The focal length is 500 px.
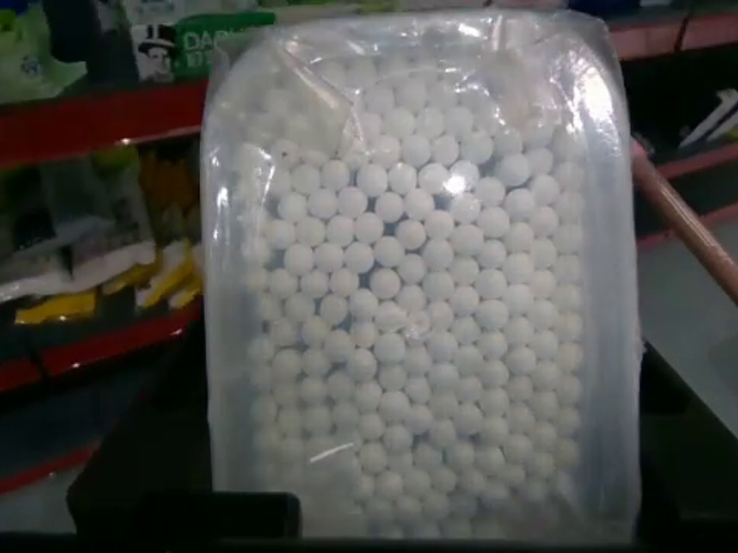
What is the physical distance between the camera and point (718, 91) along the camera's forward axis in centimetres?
113.8

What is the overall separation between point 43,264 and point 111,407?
444 millimetres

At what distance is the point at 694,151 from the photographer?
3.979ft

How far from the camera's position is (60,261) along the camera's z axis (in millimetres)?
702

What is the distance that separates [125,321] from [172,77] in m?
0.43

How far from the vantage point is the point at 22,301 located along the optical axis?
68.8 centimetres

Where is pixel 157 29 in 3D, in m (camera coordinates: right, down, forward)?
(-0.158, -0.183, 0.374)

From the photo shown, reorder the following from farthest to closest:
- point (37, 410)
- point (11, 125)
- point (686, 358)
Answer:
point (686, 358), point (37, 410), point (11, 125)

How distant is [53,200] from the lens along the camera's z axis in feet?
2.27

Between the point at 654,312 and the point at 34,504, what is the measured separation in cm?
164.8

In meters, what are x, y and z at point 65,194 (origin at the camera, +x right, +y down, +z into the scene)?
(-0.424, -0.114, 0.698)

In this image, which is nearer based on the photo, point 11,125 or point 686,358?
point 11,125

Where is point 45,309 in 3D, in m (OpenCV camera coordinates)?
(-0.451, 0.046, 0.696)

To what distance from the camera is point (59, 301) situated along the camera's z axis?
27.61 inches

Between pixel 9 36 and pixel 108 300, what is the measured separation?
0.47 m

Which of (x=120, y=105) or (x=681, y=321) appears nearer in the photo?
(x=120, y=105)

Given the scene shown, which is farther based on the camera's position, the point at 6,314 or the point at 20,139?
the point at 6,314

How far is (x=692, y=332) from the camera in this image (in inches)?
60.33

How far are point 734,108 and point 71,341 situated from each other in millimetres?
1386

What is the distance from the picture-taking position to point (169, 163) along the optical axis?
801 millimetres

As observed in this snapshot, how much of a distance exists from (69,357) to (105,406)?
38.0cm

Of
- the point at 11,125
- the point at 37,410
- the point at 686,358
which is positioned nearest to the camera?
the point at 11,125

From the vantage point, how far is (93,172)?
73.5cm
